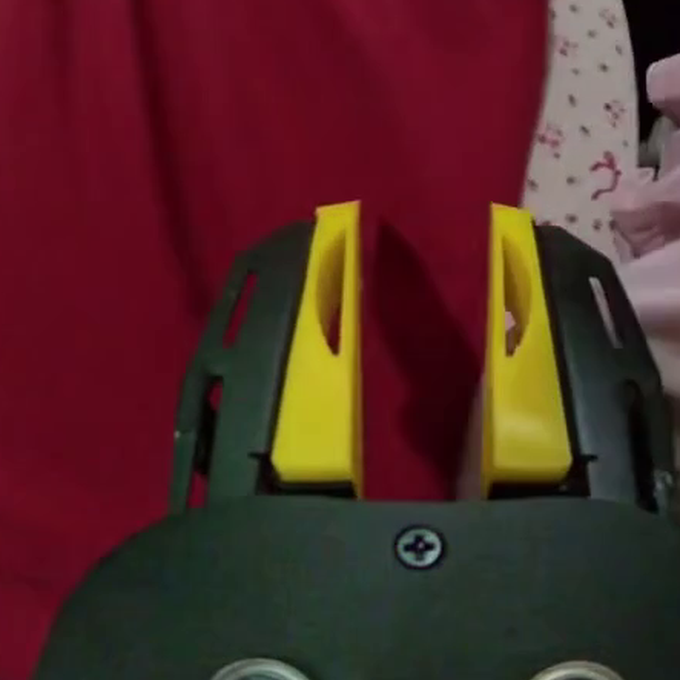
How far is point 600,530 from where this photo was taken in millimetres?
51

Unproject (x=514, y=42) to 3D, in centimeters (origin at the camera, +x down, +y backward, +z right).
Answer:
(-13.9, -15.9, 8.1)

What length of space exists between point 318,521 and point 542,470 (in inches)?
1.41

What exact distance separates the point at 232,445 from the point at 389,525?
0.102 feet

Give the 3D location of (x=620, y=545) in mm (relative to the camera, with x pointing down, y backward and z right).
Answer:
(31, -49, 35)

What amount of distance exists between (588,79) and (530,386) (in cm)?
19.0

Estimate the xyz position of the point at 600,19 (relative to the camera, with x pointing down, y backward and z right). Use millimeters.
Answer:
(-174, -164, 144)

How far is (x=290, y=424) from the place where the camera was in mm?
77

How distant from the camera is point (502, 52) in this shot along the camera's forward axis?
0.522 feet

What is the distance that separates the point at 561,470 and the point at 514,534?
1.8cm

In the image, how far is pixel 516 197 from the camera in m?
0.166

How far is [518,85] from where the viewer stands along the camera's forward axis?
0.528 feet

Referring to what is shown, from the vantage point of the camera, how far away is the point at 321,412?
0.255 ft

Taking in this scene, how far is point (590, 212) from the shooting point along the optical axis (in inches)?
6.75

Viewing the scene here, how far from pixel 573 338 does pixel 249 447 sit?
0.063 m

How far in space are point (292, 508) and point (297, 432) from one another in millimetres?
17

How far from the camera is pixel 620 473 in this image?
0.061m

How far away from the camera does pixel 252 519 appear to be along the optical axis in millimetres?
61
